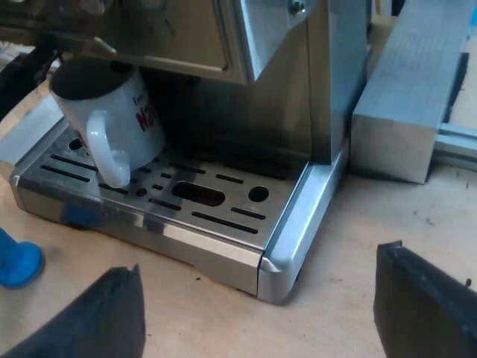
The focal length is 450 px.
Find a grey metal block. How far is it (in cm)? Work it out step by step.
Pixel: (406, 97)
Edges: (372, 72), (449, 94)
Span in pixels = √((449 − 372)² + (94 − 72)²) = 80 px
Real span ≈ 7.8 cm
Depth = focal length × real span / span in pixels = 450 × 7.8 / 80 = 43.9 cm
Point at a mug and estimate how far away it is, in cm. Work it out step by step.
Pixel: (112, 123)
Edges: (78, 134), (147, 93)
Span in pixels = √((147 − 78)² + (134 − 93)²) = 80 px
Real span ≈ 7.5 cm
Depth = focal length × real span / span in pixels = 450 × 7.5 / 80 = 42.2 cm
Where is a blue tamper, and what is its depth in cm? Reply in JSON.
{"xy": [15, 261], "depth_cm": 45.5}
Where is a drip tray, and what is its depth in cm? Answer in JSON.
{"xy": [216, 224], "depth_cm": 40.9}
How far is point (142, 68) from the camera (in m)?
0.444
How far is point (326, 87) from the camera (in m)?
0.375
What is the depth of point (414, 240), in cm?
43.4
